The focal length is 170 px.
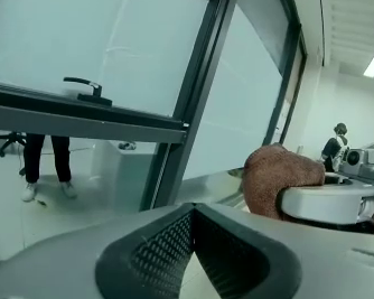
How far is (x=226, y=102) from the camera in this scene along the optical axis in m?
1.149

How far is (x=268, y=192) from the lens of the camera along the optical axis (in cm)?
15.6

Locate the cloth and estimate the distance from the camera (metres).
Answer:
(278, 176), 0.150 metres

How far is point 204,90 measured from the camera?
2.596 feet

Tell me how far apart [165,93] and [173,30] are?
289 millimetres

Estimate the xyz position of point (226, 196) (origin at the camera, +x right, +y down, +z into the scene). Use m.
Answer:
(0.496, 0.603, 2.100)

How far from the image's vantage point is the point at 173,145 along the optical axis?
909 mm

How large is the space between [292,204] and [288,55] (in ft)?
8.071

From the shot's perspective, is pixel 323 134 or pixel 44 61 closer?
pixel 44 61

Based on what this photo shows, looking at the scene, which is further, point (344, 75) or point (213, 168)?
point (344, 75)

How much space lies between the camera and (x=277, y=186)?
149 millimetres

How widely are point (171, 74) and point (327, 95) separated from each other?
11.031 ft

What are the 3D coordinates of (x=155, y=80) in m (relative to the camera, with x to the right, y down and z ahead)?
(-0.141, -0.297, 0.681)

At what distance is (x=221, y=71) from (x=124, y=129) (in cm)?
71.2

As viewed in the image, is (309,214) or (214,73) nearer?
(309,214)

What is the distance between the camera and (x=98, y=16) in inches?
16.36

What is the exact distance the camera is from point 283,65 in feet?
5.961

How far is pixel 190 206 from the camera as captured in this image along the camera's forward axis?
0.349 ft
